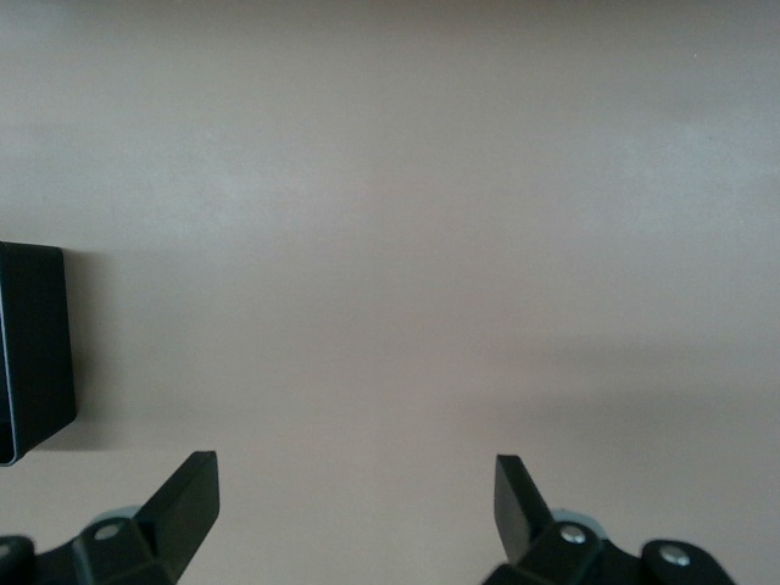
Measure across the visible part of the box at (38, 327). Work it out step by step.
Actual size ≈ 22.0 cm
Edges: (38, 245), (38, 444)
Size in the image = 444 - 245 = 199 px
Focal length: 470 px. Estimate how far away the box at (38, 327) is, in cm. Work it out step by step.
Depth = focal length · actual size / size in the image = 470 · 22.0 / 199 = 52.0 cm
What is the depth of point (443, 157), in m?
0.54
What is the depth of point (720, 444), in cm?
55.9
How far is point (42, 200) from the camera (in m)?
0.56
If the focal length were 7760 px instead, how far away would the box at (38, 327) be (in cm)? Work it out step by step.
Depth = focal length · actual size / size in the image = 7760 · 22.0 / 199 = 857.9 cm
